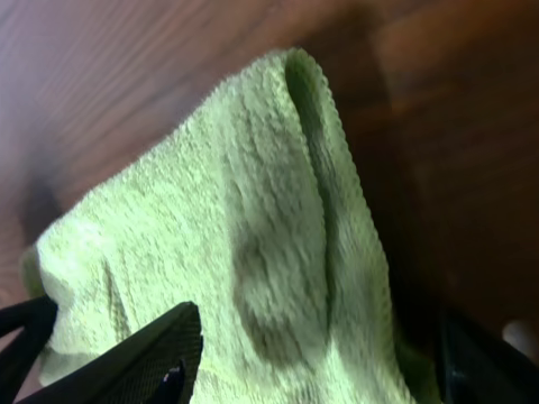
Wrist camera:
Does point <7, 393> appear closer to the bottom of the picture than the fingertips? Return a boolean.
true

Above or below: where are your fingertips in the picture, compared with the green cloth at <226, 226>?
below

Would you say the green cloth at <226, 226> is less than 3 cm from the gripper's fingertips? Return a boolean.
false

